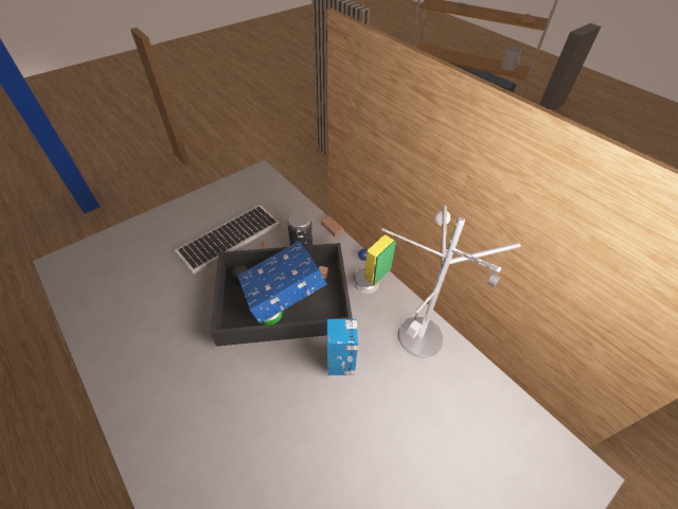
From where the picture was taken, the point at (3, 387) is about 2.00 m away.
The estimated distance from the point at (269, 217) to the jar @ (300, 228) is 0.25 m.
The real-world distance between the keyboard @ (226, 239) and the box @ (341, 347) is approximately 0.66 m.
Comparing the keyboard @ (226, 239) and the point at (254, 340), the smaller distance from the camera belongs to the point at (254, 340).
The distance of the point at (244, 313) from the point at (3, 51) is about 2.04 m.
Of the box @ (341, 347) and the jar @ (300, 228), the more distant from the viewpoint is the jar.
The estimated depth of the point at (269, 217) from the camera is 1.49 m.
